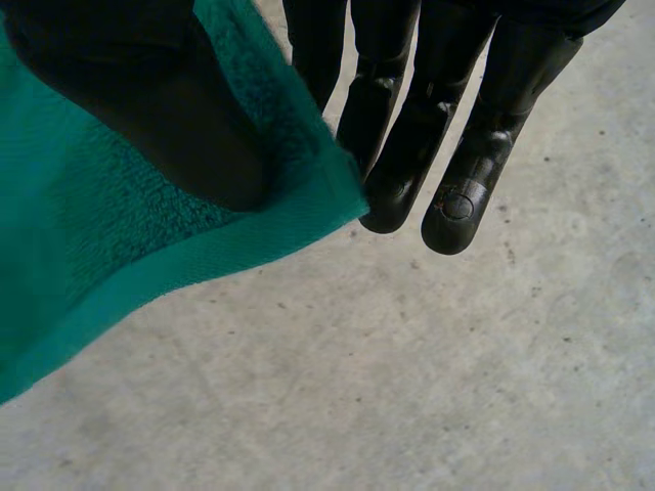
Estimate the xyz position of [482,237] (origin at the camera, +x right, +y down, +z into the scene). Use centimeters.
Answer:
(25.5, -0.7, 64.8)

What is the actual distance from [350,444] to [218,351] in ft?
0.771

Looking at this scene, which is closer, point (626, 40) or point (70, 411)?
point (70, 411)

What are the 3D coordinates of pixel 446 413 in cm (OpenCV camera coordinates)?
(18.9, 26.4, 61.6)

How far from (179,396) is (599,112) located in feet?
2.705

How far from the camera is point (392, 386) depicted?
60.2 centimetres

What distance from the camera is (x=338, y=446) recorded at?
580 millimetres

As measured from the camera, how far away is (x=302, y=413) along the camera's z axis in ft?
1.883

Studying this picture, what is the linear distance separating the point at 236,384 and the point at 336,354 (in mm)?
146

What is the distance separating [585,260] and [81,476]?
82.0 cm

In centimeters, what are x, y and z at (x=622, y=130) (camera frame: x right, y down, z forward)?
(53.0, -19.9, 70.8)

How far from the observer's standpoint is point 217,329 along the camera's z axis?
56.0 cm

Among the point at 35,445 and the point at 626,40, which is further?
the point at 626,40

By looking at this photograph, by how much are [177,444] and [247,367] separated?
134 millimetres

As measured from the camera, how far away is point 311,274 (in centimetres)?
59.1

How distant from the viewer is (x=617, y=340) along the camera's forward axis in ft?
2.234

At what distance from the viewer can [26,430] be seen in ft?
1.652

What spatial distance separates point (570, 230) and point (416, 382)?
36.8cm

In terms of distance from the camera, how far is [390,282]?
0.613 meters

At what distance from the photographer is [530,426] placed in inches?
25.26
